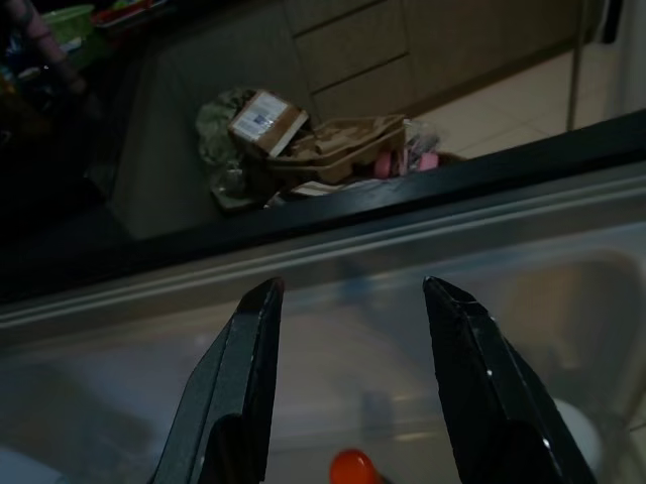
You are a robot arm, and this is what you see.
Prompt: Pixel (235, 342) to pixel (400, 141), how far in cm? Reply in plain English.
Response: 98.0 cm or so.

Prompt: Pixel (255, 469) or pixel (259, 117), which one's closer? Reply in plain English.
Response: Pixel (255, 469), it seems.

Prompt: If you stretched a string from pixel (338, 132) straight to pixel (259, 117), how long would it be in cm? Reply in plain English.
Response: Close to 21.5 cm.

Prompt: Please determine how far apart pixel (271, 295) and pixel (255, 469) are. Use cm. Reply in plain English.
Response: I get 3.6 cm.

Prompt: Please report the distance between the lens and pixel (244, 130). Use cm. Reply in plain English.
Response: It's about 105.2 cm away.

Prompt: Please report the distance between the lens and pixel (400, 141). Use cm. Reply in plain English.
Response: 99.5 cm, roughly.

